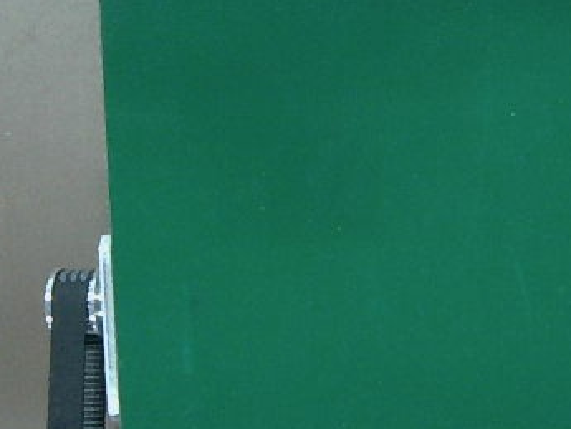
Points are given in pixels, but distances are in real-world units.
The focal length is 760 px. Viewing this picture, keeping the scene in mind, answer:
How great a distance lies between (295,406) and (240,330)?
24mm

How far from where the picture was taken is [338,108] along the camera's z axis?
0.189m

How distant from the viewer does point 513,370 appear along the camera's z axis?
0.632ft

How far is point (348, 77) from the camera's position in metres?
0.188

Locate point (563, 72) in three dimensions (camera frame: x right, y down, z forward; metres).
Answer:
(0.068, -0.035, 0.183)

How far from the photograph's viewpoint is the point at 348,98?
18.8 cm

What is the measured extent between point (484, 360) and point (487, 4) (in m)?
0.089

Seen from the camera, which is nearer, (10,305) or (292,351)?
(292,351)

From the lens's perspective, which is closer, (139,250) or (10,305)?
(139,250)

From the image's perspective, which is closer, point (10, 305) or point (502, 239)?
point (502, 239)

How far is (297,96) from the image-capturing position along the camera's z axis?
189mm

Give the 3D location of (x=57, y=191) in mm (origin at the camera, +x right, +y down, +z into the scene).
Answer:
(-77, -8, 270)

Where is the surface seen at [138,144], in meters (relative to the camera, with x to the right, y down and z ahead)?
(-0.036, -0.017, 0.192)

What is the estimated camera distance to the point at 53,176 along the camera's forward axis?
27.0 cm

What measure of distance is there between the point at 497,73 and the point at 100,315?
0.430ft

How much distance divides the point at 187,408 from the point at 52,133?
4.58 inches

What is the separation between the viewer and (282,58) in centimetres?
18.8

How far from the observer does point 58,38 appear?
265 mm

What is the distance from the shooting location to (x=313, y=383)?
7.74 inches

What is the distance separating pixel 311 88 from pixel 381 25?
0.075ft

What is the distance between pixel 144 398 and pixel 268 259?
4.8 cm
